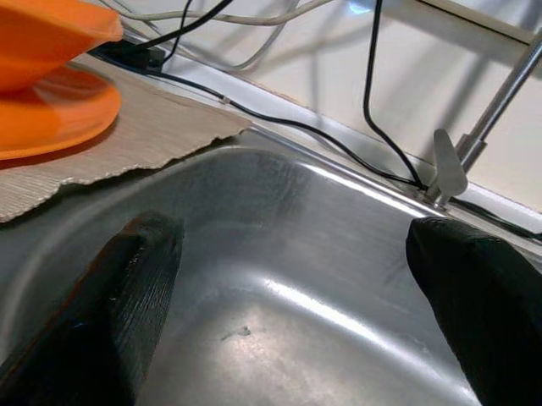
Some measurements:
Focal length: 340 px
### What's the distance from my viewpoint to pixel (x=233, y=346) in centimeters? Number only.
35.1

### How much extra distance from the camera does pixel (x=243, y=112) have compared with pixel (x=36, y=268) in centimeters? Number only.
34.5

### Which is at less depth: pixel (x=107, y=189) or pixel (x=329, y=342)?
pixel (x=107, y=189)

### what is distance of pixel (x=306, y=320) to the camera
[centimeters] Number only.
41.9

